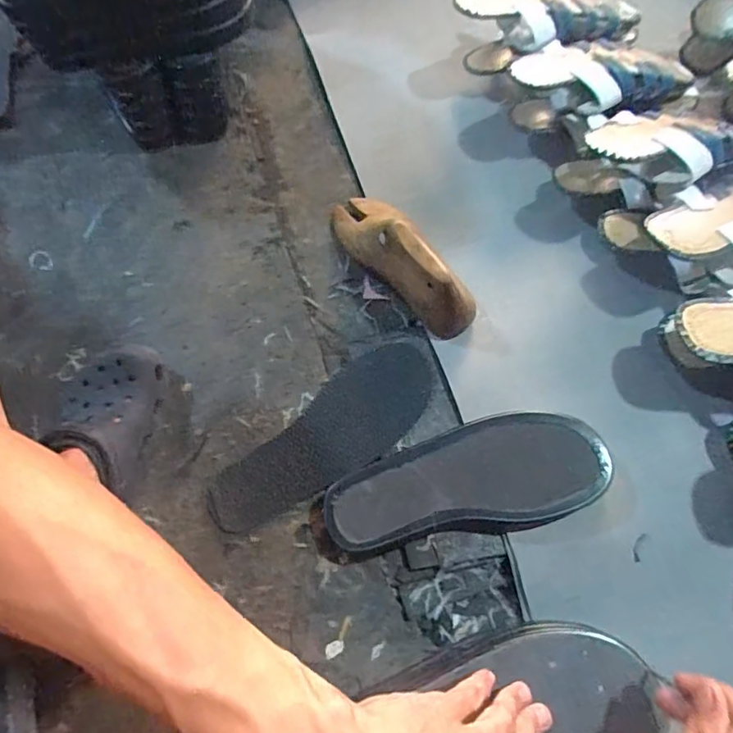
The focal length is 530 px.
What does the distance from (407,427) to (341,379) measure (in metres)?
0.086

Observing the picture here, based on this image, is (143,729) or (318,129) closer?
(143,729)

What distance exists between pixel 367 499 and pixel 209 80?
0.537m

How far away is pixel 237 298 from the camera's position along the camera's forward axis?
61.6 centimetres

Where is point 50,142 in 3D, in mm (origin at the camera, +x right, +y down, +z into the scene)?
(-434, -308, 733)

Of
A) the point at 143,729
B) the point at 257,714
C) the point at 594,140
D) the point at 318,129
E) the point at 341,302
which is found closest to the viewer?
the point at 257,714

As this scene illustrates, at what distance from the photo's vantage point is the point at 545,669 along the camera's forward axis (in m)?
0.380

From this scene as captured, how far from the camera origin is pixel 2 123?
2.427 feet

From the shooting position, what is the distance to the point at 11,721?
0.417 metres

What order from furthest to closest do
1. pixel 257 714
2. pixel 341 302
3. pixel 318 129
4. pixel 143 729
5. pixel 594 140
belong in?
pixel 318 129 → pixel 341 302 → pixel 594 140 → pixel 143 729 → pixel 257 714

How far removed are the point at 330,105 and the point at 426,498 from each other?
0.537m

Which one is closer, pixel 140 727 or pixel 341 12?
pixel 140 727

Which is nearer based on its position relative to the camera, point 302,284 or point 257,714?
point 257,714

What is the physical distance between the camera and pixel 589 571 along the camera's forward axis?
467 mm

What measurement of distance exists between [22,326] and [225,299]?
0.758 ft

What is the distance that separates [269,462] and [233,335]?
15.3 centimetres

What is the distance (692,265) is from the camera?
543 millimetres

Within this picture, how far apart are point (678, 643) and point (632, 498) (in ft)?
0.390

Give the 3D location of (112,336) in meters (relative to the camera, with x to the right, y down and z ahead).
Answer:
(-0.284, -0.034, 0.598)

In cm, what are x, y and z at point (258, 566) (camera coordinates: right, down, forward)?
(-10.0, 18.7, 49.7)

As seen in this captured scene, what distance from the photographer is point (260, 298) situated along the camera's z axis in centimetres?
61.5

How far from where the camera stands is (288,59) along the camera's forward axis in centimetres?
78.1

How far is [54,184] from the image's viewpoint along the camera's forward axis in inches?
28.10
